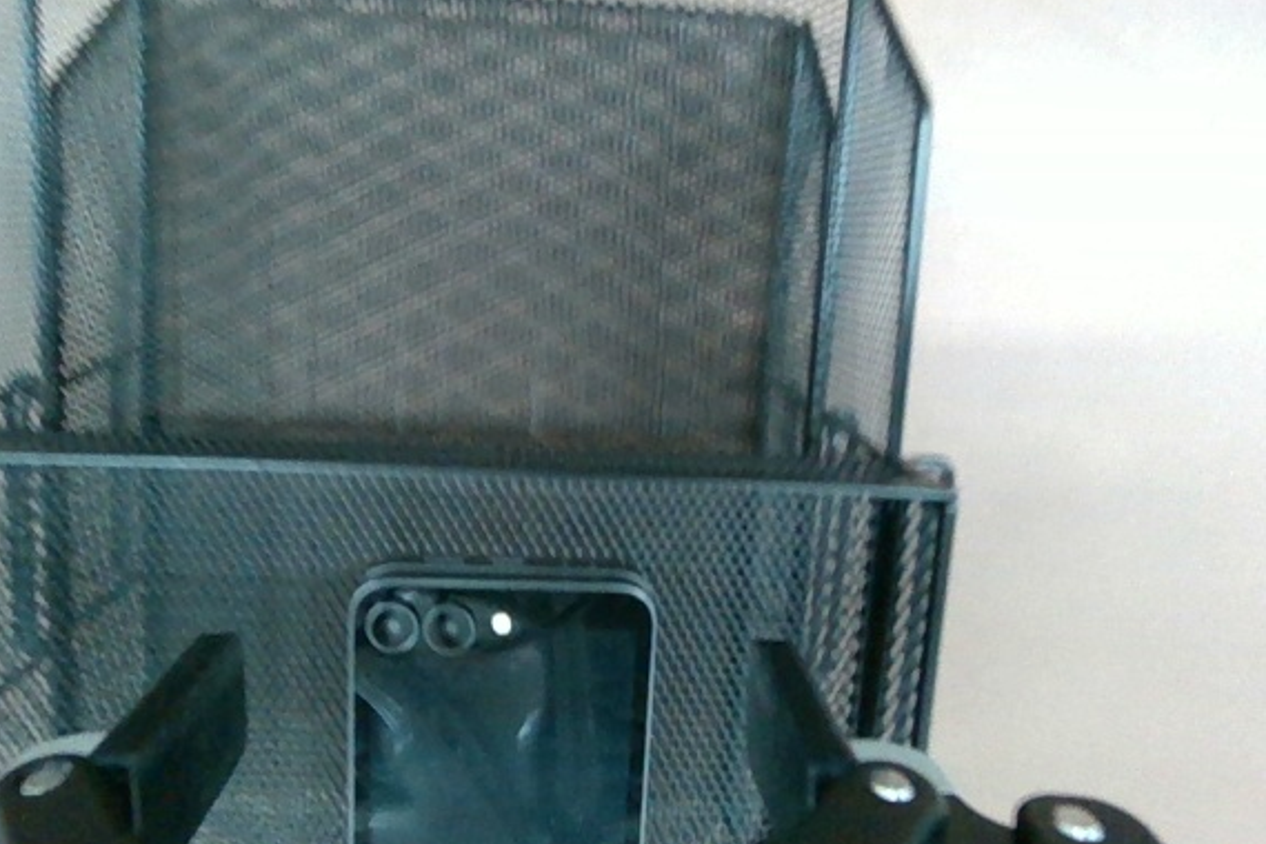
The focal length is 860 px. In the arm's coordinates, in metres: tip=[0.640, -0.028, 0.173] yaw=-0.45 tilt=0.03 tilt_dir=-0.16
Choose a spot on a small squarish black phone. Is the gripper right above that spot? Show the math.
Small squarish black phone: at (503, 678)
Where the gripper would land: (508, 588)
Gap right in the image ≈ -0.002 m
Gap up in the image ≈ -0.022 m
Image right, in the arm's axes = (cos(yaw), sin(yaw)) = (cos(-0.45), sin(-0.45)) = (0.900, -0.435)
Image up, in the arm's axes = (-sin(yaw), cos(yaw)) = (0.435, 0.900)
Move = gap right × image right + gap up × image up = -0.002 × (0.900, -0.435) + (-0.022) × (0.435, 0.900) = (-0.011, -0.019) m
New position = tip + move = (0.640, -0.028) + (-0.011, -0.019) = (0.629, -0.047) m
Distance to move = √((-0.011)² + (-0.019)²) = 0.022 m
Lined up (within 0.02 m)? 0.022 ≥ 0.02, so no
